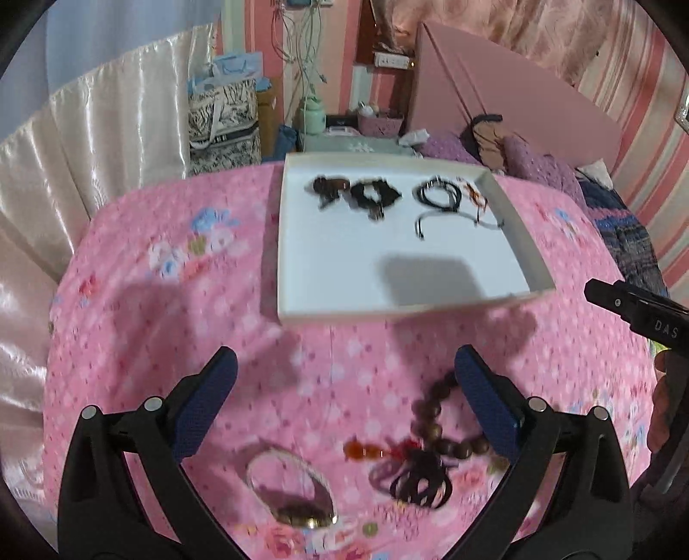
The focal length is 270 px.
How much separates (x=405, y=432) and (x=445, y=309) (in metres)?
0.120

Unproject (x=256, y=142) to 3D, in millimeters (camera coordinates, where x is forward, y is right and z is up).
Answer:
(718, -270, 410)

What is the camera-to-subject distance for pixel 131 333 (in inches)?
8.10

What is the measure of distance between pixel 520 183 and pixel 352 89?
864 mm

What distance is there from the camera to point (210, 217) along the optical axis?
288mm

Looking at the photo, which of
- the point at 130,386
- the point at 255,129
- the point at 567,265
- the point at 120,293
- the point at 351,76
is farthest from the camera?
the point at 351,76

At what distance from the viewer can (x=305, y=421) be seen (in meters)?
0.198

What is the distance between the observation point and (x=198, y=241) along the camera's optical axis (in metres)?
0.273

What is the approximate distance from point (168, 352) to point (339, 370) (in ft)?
0.544

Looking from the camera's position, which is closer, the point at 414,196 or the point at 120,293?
the point at 120,293

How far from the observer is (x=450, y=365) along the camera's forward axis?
23.5 centimetres

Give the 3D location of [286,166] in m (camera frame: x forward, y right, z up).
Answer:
(0.325, -0.076, 0.143)

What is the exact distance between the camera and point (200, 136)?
1.938ft

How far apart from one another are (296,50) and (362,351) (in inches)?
43.64

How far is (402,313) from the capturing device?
0.236m

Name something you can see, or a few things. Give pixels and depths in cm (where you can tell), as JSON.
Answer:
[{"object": "thin pale bangle", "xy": [291, 491]}, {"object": "brown wooden bead bracelet", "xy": [435, 424]}, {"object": "pink flowered bedspread", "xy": [172, 302], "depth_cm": 23.3}]

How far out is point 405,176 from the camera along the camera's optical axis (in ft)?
1.255

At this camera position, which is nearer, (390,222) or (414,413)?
(414,413)
